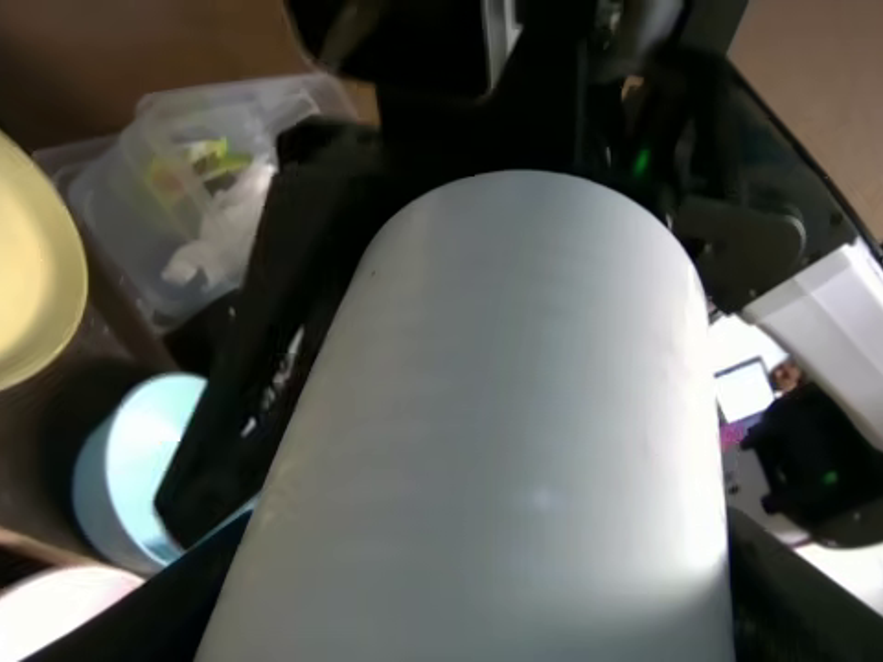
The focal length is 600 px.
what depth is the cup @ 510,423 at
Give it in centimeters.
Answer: About 7.1 centimetres.
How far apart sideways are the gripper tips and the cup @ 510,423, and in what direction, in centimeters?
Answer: Right by 0.5 centimetres.
